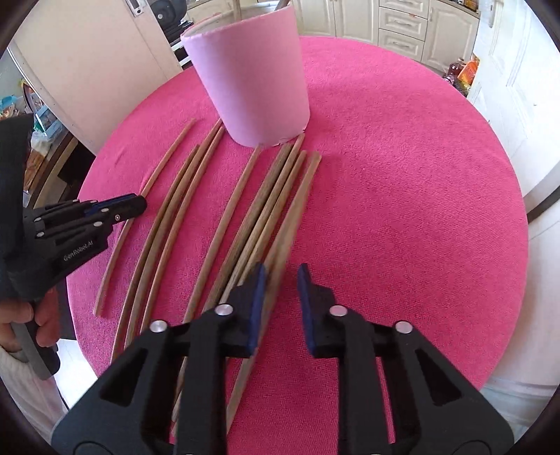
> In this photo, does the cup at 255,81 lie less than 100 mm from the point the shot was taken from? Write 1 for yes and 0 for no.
0
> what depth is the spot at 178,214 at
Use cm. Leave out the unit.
16
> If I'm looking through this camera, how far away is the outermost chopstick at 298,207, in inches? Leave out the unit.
6
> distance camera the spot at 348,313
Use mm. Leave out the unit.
77
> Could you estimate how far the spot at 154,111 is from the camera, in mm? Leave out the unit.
259
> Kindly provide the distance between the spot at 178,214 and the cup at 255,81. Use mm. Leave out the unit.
116
